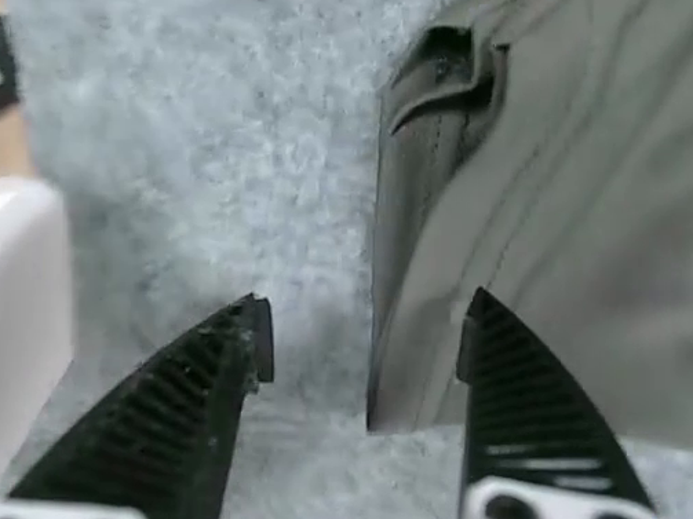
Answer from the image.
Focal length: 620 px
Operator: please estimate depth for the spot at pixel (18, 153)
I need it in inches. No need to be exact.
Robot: It's 5 inches away.
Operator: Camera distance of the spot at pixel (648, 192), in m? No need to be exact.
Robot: Estimated at 0.13 meters.
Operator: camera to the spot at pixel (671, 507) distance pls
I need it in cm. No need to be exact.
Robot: I'd say 19 centimeters.
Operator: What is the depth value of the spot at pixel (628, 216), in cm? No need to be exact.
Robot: Approximately 14 centimeters.
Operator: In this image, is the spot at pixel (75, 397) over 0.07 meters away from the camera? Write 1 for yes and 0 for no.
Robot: 1
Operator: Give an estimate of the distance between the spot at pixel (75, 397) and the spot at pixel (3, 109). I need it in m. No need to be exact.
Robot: Approximately 0.08 meters.
